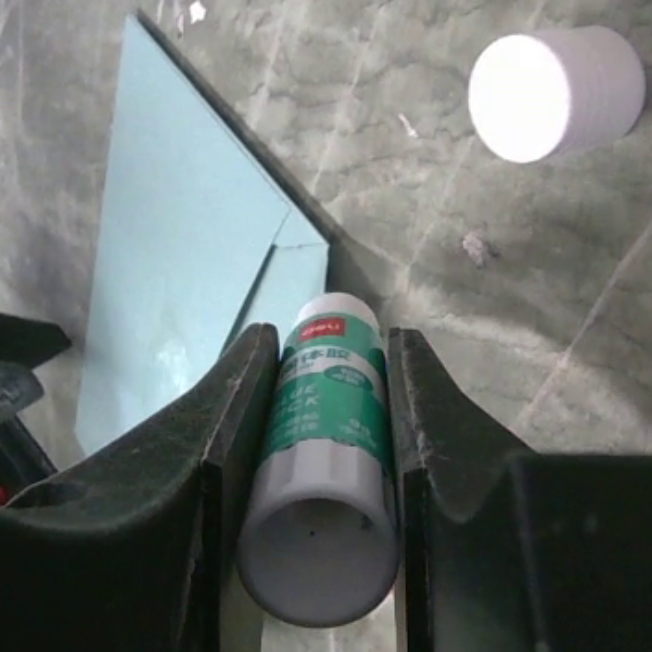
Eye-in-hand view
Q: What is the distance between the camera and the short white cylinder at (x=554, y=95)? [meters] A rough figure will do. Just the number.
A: 0.12
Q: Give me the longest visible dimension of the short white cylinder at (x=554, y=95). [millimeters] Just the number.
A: 28
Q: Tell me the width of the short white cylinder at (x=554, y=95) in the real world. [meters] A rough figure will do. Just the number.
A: 0.02
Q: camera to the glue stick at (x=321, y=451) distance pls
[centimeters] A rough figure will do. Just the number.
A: 10
